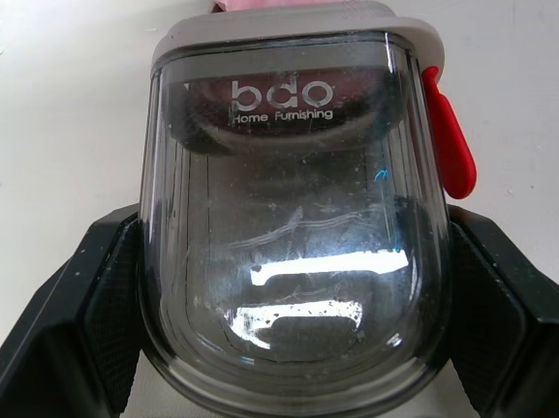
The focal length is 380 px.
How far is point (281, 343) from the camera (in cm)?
7.0
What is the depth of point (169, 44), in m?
0.088
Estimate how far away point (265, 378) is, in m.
0.070
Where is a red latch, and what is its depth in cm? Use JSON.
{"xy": [456, 164], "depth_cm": 8.8}
